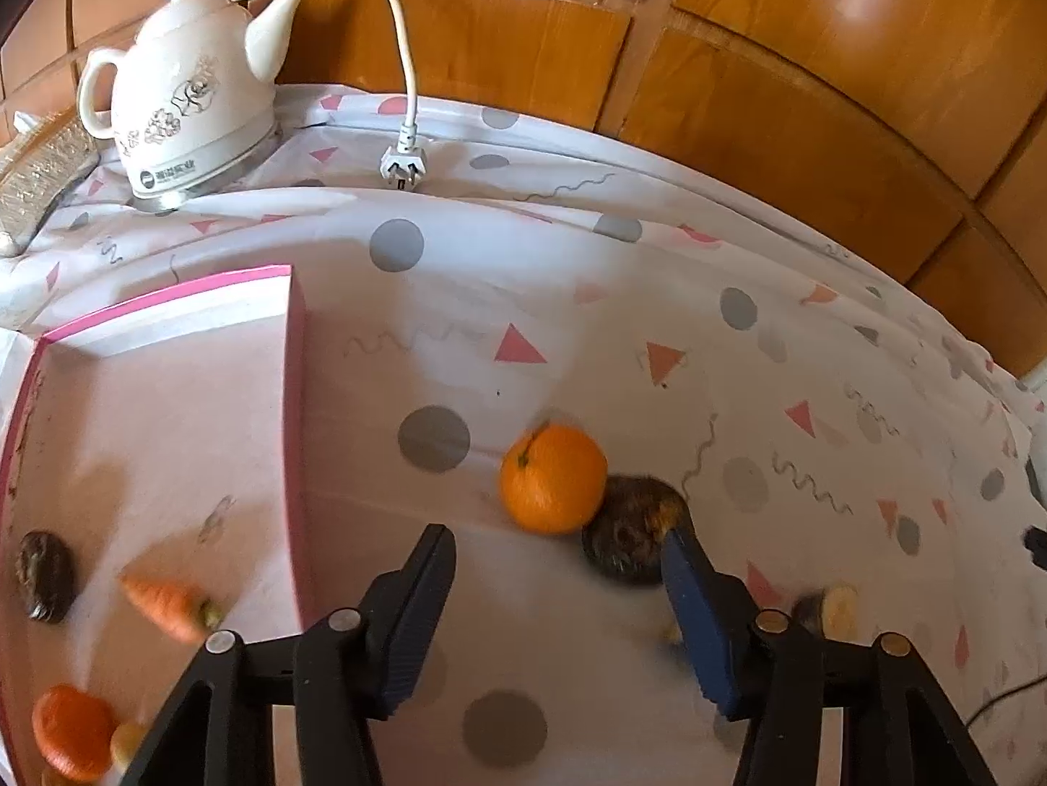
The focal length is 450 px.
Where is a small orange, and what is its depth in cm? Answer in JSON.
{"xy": [552, 478], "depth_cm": 15.3}
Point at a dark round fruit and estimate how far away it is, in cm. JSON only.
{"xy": [624, 537], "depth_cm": 16.1}
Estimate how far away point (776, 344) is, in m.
0.282
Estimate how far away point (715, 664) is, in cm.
7.1
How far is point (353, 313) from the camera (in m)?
0.202
